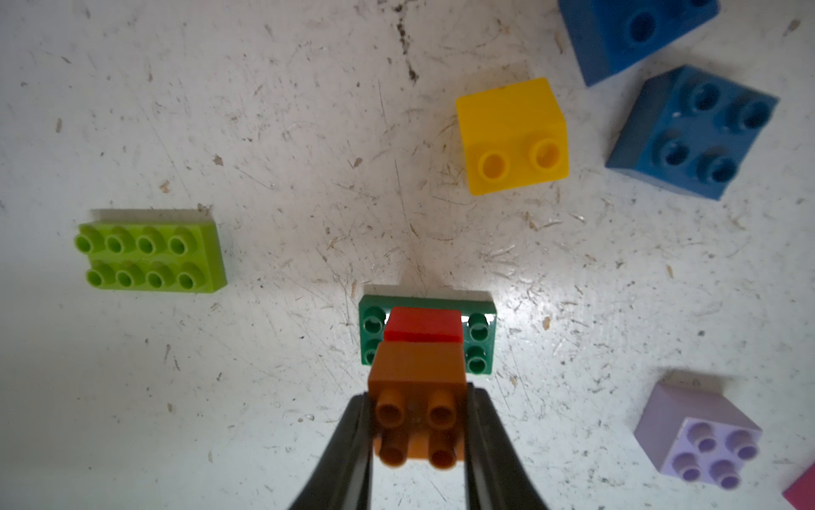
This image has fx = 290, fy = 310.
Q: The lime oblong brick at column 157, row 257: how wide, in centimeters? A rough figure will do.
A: Roughly 3 cm
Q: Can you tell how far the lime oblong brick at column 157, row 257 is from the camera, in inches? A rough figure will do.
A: Roughly 5 in
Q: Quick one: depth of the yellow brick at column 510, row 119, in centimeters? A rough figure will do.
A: Roughly 10 cm
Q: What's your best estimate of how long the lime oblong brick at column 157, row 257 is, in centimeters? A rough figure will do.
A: Roughly 7 cm
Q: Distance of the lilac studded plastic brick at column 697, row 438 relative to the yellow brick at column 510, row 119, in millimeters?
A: Roughly 146 mm
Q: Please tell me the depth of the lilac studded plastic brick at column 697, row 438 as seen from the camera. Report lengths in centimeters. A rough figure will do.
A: Roughly 12 cm
